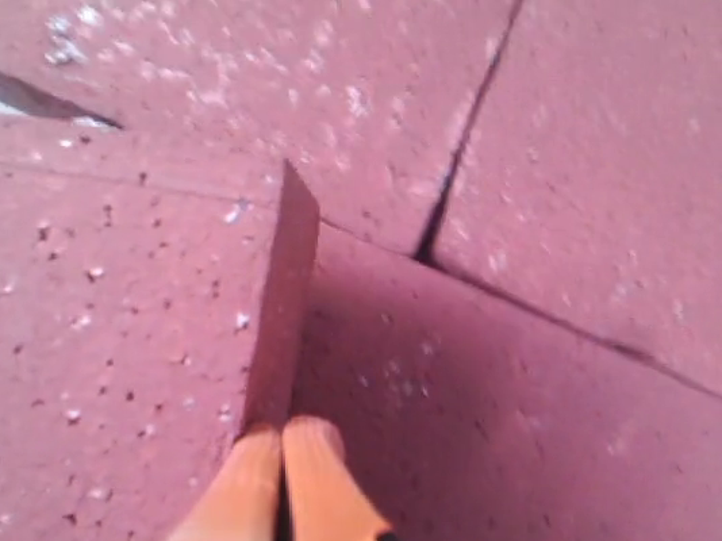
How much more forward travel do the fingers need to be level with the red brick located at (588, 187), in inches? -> roughly 3.5 inches
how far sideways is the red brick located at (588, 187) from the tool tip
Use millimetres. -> 88 millimetres to the right
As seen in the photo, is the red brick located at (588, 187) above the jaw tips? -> yes
